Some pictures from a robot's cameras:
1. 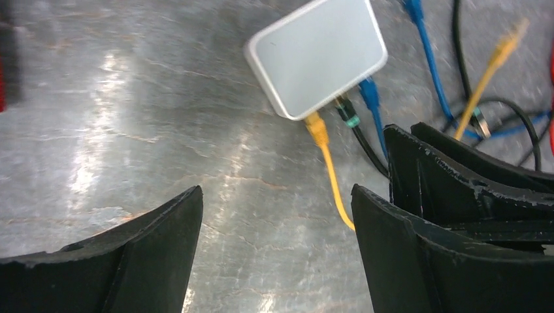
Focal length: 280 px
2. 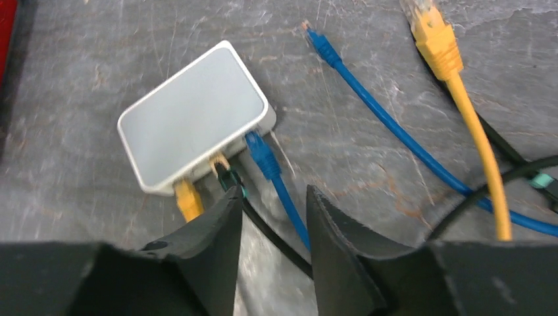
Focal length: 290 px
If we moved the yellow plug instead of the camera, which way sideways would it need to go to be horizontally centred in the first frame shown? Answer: left
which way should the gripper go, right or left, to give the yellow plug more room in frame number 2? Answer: right
